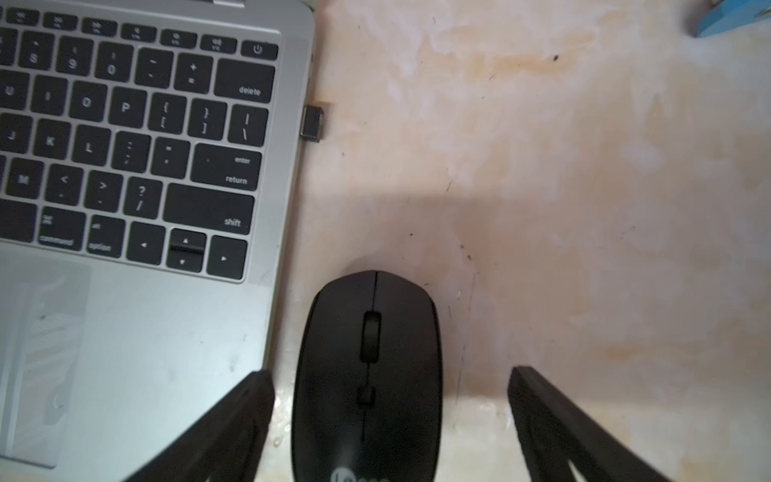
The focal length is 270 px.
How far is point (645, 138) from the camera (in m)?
0.123
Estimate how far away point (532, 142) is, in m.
0.125
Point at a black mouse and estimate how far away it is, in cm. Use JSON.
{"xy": [368, 384], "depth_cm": 9.7}
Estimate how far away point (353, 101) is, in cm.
12.8
